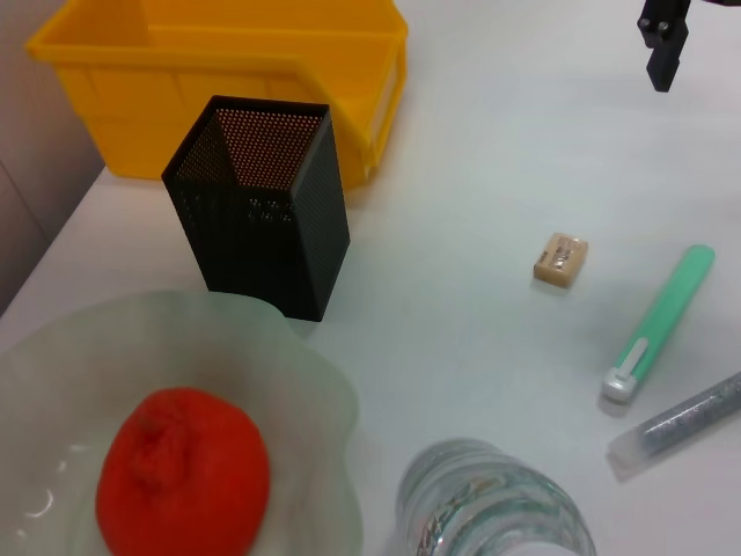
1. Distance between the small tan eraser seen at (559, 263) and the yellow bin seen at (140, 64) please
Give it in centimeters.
approx 28.1 centimeters
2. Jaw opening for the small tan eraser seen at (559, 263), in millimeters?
I'd say 24 millimeters.
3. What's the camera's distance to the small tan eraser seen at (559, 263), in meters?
Roughly 0.425 meters from the viewpoint.
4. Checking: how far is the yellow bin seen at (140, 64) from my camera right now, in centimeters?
It's about 43.2 centimeters away.
